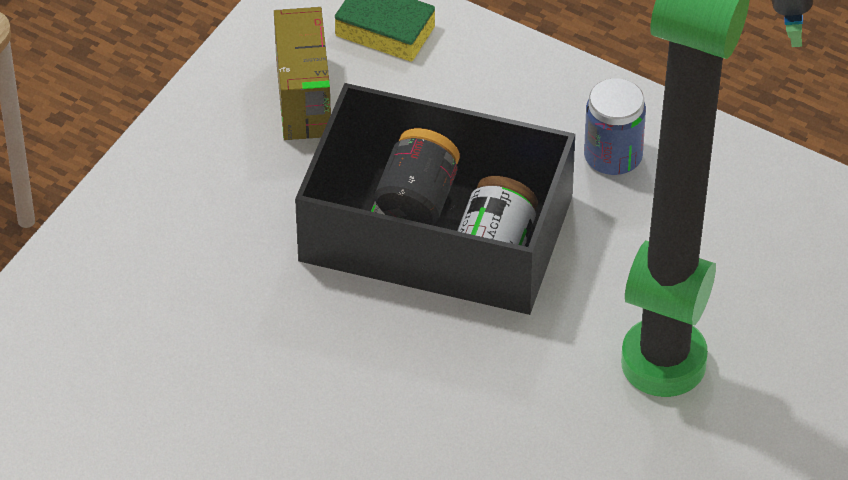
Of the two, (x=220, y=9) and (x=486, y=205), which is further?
(x=220, y=9)

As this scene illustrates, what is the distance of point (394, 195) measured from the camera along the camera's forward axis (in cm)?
414.8

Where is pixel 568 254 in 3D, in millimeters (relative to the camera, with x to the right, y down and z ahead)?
(180, 18, 4261)

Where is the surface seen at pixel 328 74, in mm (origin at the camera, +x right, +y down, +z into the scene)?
(-121, -210, 4327)

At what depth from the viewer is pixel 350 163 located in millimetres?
4355

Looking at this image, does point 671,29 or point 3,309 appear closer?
point 671,29

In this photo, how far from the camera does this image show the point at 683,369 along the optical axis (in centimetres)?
410.0

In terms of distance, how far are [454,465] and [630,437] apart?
0.214 metres

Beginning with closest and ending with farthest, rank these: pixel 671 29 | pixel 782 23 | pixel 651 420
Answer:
pixel 671 29 < pixel 651 420 < pixel 782 23

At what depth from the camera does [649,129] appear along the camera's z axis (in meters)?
4.394

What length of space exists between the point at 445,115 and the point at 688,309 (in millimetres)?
461

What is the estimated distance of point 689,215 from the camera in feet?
12.801

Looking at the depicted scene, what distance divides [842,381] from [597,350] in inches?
11.76

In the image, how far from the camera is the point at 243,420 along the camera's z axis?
409.7cm

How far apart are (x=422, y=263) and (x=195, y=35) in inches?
67.02

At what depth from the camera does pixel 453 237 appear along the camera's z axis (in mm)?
4129

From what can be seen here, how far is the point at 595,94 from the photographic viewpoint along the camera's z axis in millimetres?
4284
